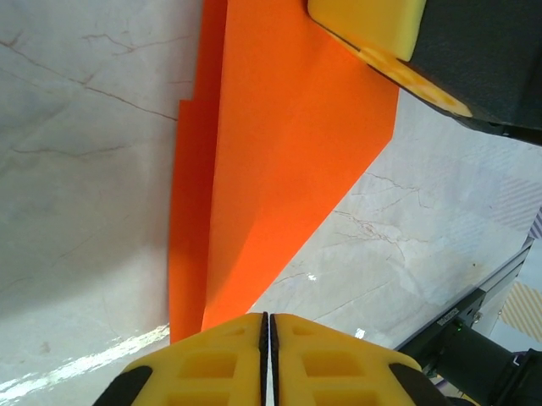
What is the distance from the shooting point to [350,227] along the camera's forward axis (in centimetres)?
17.6

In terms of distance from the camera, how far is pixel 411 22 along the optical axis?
0.276 ft

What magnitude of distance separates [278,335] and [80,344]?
6.8 cm

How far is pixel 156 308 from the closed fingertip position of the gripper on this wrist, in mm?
46

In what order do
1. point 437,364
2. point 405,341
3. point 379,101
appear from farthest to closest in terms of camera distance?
1. point 437,364
2. point 405,341
3. point 379,101

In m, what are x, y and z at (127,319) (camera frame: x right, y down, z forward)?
(-0.046, 0.039, 0.110)

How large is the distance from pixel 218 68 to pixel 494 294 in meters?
0.562

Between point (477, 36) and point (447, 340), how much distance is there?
35.4cm

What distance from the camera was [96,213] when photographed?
0.300 ft

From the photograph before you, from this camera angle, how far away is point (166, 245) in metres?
0.109

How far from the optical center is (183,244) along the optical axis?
112mm

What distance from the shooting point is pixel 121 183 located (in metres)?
0.093

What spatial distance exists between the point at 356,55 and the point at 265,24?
0.135ft

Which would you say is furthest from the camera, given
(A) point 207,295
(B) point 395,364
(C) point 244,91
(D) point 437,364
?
(D) point 437,364

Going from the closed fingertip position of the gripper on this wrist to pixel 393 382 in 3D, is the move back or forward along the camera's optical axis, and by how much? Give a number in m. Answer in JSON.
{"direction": "back", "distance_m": 0.036}

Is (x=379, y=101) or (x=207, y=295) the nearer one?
(x=207, y=295)

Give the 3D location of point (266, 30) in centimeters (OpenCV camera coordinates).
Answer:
(0.0, -5.3, 10.1)

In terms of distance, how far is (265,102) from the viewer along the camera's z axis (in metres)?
0.112

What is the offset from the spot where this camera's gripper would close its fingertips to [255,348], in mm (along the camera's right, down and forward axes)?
(-3, -5, -24)

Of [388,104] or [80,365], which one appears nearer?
[80,365]

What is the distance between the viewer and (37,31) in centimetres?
7.0

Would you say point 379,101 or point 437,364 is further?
point 437,364

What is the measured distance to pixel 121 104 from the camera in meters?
0.085

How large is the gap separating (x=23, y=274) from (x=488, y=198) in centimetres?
35.4

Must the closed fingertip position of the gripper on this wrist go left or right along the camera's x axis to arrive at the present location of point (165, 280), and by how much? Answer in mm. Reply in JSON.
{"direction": "left", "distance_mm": 35}

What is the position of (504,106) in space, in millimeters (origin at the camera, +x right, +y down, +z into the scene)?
(64, -26, 88)
